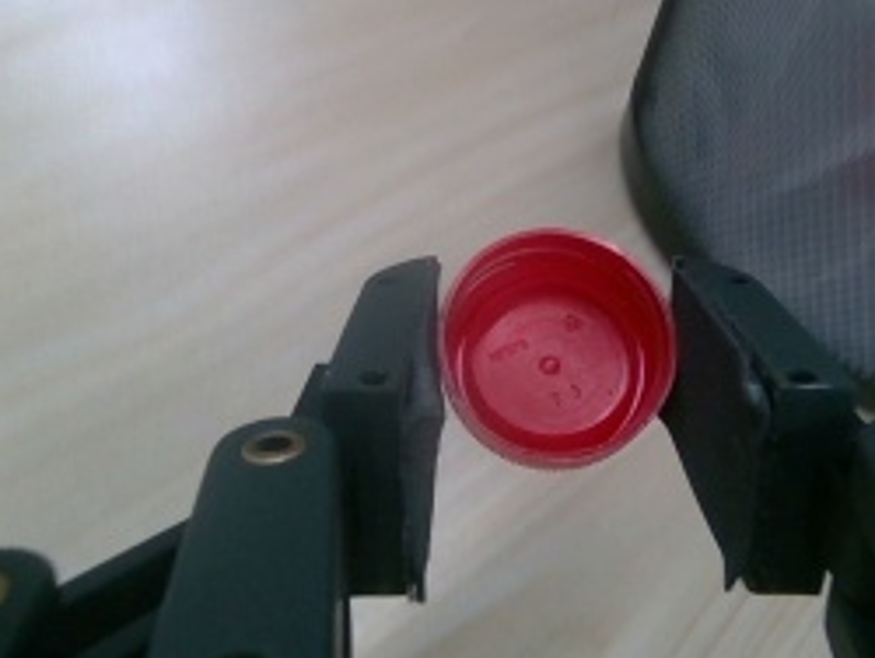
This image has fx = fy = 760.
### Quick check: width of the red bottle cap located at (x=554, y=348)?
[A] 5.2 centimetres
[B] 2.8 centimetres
B

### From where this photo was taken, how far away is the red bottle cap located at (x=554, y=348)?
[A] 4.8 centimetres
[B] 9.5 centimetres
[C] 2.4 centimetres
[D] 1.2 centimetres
B

